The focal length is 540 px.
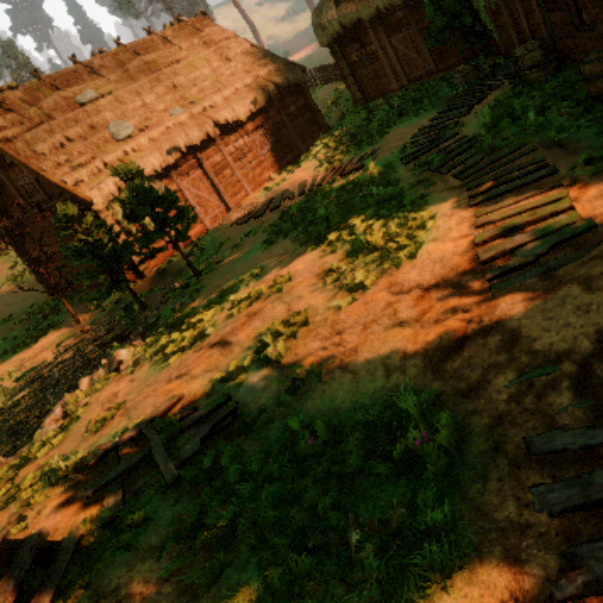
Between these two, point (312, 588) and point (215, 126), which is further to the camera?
point (215, 126)

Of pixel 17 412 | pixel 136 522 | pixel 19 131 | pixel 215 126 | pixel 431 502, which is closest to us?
pixel 431 502

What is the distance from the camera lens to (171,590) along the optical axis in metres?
5.50

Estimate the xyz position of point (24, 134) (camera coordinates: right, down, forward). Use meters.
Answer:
(-9.53, -5.96, 19.79)

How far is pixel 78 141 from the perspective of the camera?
20.2m

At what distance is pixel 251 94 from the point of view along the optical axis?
23.0m

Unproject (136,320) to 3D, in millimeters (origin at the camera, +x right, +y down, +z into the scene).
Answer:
(-4592, 412, 16646)

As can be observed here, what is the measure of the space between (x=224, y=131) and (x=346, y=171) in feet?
26.8

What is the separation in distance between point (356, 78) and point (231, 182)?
6.97 meters

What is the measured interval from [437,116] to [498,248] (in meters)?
8.84

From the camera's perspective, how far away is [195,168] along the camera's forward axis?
21824 mm

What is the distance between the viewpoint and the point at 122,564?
20.3ft

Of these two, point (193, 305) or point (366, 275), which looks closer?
point (366, 275)

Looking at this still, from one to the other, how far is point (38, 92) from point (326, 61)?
3357 cm

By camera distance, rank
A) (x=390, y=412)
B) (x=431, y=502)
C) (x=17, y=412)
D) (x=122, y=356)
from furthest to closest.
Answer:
(x=17, y=412), (x=122, y=356), (x=390, y=412), (x=431, y=502)

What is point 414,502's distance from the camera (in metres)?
4.45

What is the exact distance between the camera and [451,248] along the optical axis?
8030mm

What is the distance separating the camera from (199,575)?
531 cm

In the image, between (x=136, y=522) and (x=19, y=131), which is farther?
(x=19, y=131)

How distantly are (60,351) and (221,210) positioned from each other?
24.9 feet

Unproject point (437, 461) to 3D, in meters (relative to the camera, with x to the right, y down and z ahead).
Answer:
(1.14, 1.28, 4.57)

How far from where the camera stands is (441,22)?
16680 millimetres

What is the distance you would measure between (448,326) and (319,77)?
32.1 m
